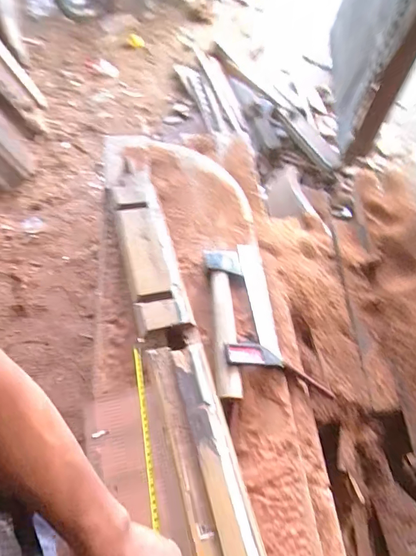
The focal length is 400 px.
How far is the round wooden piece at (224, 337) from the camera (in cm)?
80.6
